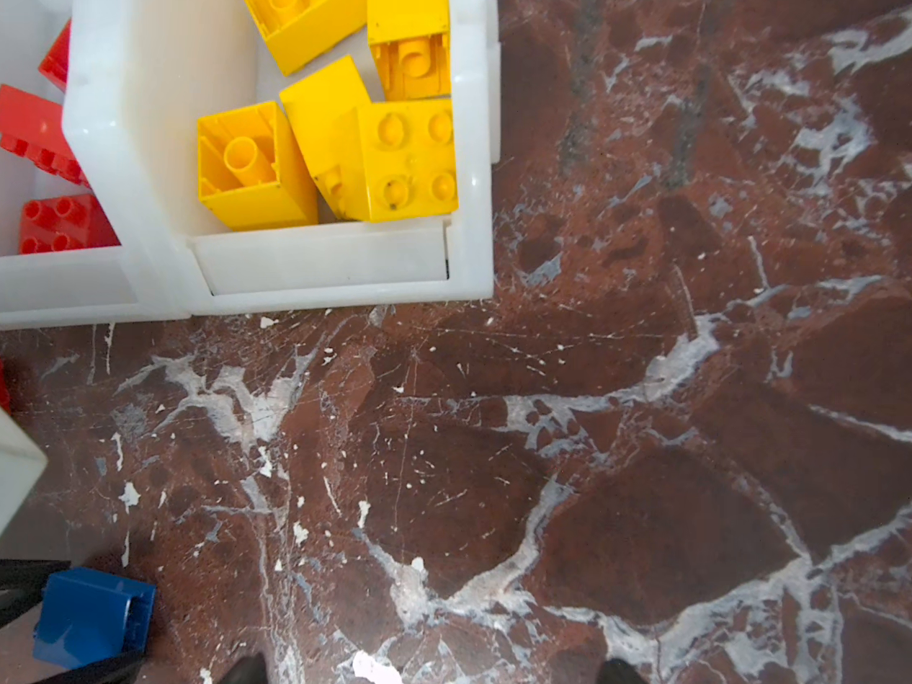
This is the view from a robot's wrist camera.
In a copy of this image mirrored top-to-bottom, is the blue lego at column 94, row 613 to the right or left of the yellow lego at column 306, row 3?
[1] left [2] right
[1] left

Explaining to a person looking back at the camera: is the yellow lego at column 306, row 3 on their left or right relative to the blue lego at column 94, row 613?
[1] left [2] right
[1] left

